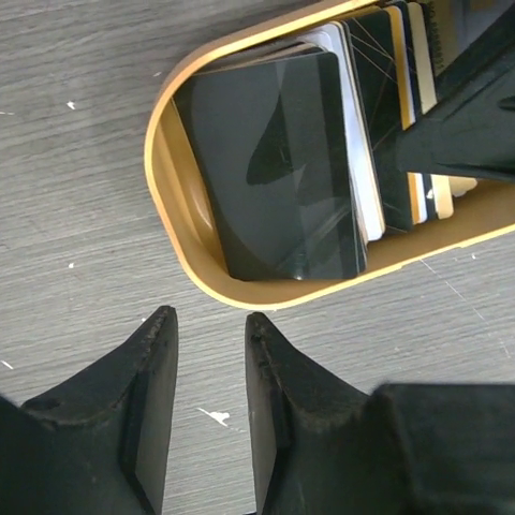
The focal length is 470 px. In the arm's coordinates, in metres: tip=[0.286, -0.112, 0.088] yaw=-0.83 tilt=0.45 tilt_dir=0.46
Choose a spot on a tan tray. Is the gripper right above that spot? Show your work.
Tan tray: pixel (499, 208)
Going straight down, the gripper lands at: (199, 273)
Offset right in the image ≈ 0.127 m
Offset up in the image ≈ 0.017 m
Image right, in the arm's axes = (cos(yaw), sin(yaw)) = (cos(-0.83), sin(-0.83)) = (0.675, -0.738)
Image up, in the arm's axes = (-sin(yaw), cos(yaw)) = (0.738, 0.675)
Move = offset right × image right + offset up × image up = 0.127 × (0.675, -0.738) + 0.017 × (0.738, 0.675) = (0.098, -0.082) m
New position = tip + move = (0.286, -0.112) + (0.098, -0.082) = (0.384, -0.194) m
Distance to move = √(0.098² + (-0.082)²) = 0.128 m
Lined up (within 0.02 m)? 0.128 ≥ 0.02, so no
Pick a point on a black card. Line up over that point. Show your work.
Black card: pixel (259, 109)
Going straight down, the gripper lands at: (199, 273)
Offset right in the image ≈ 0.021 m
Offset up in the image ≈ 0.060 m
Image right, in the arm's axes = (cos(yaw), sin(yaw)) = (cos(-0.83), sin(-0.83)) = (0.675, -0.738)
Image up, in the arm's axes = (-sin(yaw), cos(yaw)) = (0.738, 0.675)
Move = offset right × image right + offset up × image up = 0.021 × (0.675, -0.738) + 0.060 × (0.738, 0.675) = (0.058, 0.025) m
New position = tip + move = (0.286, -0.112) + (0.058, 0.025) = (0.344, -0.087) m
Distance to move = √(0.058² + 0.025²) = 0.063 m
Lined up before moving (within 0.02 m)? 0.063 ≥ 0.02, so no
